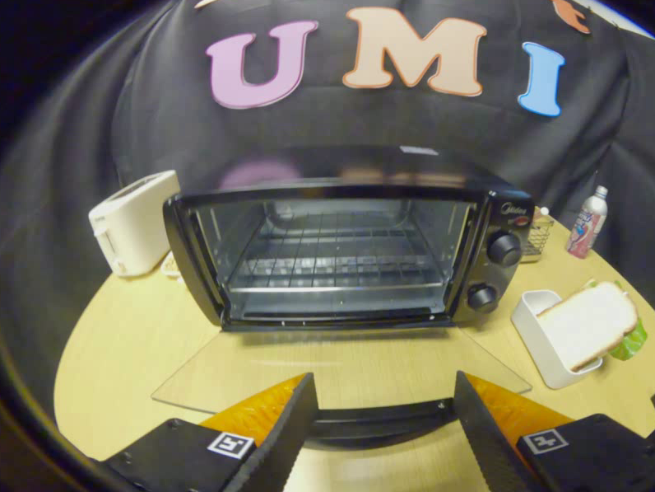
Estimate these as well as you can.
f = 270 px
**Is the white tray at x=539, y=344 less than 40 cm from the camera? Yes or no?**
Yes.

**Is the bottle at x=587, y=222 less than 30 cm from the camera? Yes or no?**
No.

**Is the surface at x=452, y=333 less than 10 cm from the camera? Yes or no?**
No.

